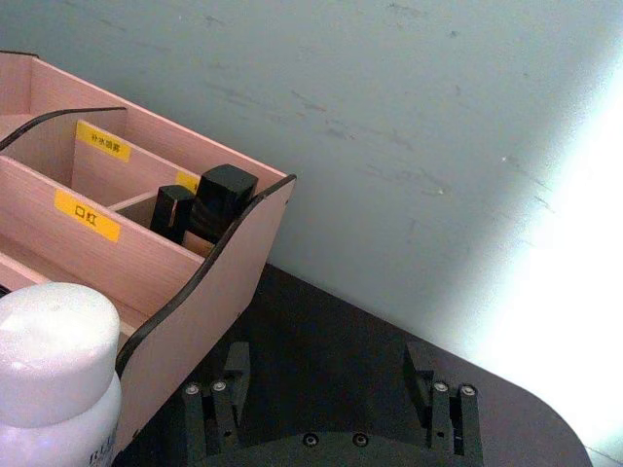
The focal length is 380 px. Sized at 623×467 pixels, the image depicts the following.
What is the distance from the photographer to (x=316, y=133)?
394 millimetres

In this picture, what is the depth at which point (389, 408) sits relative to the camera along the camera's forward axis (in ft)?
1.058

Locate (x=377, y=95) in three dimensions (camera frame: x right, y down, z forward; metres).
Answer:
(0.066, -0.132, 0.365)

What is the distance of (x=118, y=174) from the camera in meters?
0.302

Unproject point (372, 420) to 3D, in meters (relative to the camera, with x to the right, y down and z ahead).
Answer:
(0.052, 0.150, 0.306)

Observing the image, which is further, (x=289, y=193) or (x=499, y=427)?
(x=499, y=427)

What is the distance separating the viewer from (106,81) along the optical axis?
1.458 ft

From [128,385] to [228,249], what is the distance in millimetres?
92

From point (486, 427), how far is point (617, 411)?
182 millimetres

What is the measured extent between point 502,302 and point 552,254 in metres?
0.068

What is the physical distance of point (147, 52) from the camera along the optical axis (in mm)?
417

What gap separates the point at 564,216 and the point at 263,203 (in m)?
0.285

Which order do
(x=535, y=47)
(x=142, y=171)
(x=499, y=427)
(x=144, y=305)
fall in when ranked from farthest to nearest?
(x=499, y=427)
(x=535, y=47)
(x=142, y=171)
(x=144, y=305)

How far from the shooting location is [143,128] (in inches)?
13.38

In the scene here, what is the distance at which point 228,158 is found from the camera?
1.059ft

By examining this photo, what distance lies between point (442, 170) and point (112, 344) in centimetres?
33.3

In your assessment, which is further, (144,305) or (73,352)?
(144,305)

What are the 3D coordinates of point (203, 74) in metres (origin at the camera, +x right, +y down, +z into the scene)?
(-0.111, -0.170, 0.407)

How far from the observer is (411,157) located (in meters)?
0.376

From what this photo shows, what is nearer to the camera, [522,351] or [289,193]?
[289,193]

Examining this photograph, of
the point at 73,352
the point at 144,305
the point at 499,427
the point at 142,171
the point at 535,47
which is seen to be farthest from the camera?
the point at 499,427

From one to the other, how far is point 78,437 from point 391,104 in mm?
344

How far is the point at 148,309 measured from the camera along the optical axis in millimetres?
257
